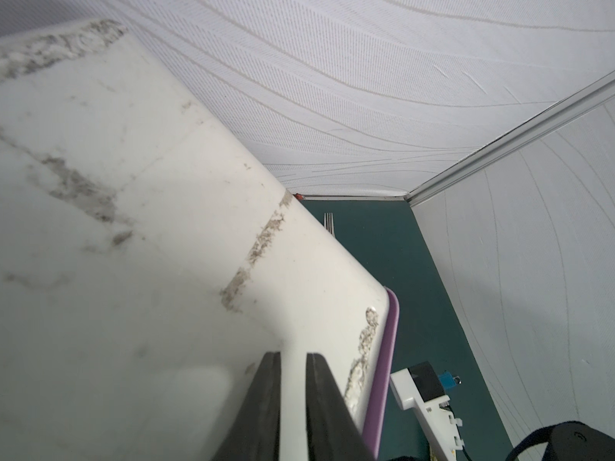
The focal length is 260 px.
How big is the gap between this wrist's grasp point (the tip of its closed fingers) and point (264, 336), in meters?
0.016

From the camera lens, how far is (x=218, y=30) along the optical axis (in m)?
0.181

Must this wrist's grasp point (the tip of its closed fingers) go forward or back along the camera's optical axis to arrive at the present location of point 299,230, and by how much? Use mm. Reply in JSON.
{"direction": "forward", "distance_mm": 33}

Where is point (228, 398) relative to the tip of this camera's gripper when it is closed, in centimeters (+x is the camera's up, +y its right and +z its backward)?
(-0.4, -2.2, 1.0)

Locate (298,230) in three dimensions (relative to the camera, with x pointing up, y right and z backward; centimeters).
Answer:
(0.0, -0.5, -12.9)

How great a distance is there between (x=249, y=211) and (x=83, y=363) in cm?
7.3

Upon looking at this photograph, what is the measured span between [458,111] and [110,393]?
1.471 feet

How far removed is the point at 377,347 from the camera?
13.3cm

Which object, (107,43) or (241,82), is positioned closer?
(107,43)

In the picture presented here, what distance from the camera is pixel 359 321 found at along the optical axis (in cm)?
13.2

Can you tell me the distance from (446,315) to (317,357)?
22.26 inches

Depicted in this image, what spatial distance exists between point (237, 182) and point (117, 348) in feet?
0.241

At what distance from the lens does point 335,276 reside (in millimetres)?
132

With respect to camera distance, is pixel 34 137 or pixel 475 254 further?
pixel 475 254

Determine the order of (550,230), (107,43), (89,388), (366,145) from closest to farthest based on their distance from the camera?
(89,388)
(107,43)
(366,145)
(550,230)

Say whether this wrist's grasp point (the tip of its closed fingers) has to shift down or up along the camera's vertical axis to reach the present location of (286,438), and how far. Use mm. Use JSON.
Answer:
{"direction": "down", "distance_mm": 21}

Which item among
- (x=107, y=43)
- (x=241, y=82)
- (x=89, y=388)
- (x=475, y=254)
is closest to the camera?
(x=89, y=388)

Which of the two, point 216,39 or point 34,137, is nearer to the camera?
point 34,137

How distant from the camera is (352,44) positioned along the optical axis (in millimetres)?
224

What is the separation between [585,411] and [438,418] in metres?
0.446

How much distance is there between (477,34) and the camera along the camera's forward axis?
25.6 cm

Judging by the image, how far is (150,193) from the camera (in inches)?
3.68

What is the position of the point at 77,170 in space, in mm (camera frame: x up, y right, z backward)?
(19, -77, -82)

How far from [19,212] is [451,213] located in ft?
2.264

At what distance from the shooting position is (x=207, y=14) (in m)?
0.169

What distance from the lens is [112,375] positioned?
0.070 metres

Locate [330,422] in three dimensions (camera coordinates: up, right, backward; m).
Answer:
(-0.044, 0.005, -0.064)
